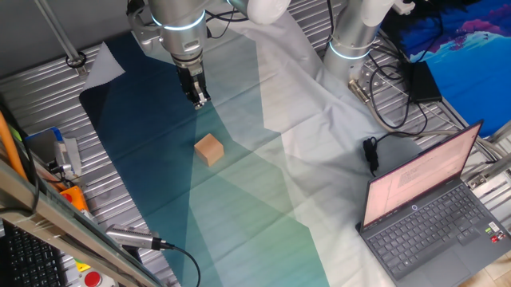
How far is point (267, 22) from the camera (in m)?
0.660
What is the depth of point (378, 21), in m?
0.977
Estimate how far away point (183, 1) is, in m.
0.632
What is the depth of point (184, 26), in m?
0.685
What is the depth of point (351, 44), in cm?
103.2
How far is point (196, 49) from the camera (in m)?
0.746
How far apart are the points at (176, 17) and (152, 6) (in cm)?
4.7
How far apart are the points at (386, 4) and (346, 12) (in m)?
0.104
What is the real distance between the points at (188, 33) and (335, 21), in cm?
50.2
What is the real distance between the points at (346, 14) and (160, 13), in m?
0.533
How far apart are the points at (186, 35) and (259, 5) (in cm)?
16.3
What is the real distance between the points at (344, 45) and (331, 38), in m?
0.052
